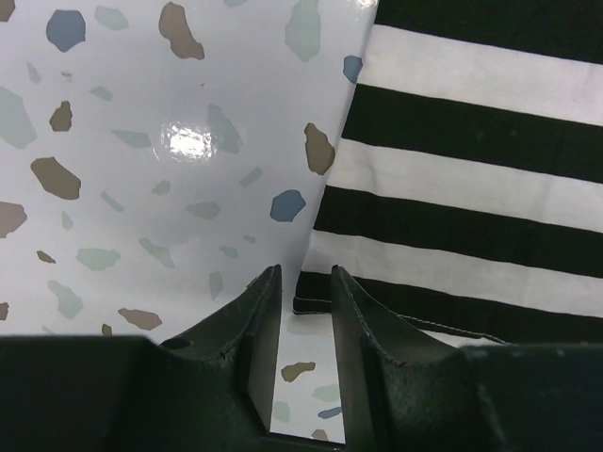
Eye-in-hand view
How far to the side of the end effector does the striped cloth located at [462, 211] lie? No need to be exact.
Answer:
Right by 6 cm.
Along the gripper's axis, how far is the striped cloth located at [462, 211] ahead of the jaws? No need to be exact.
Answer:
Roughly 2 cm.
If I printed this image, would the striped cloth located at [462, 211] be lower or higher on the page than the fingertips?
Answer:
Higher.
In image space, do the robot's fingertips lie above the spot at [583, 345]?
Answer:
Yes.
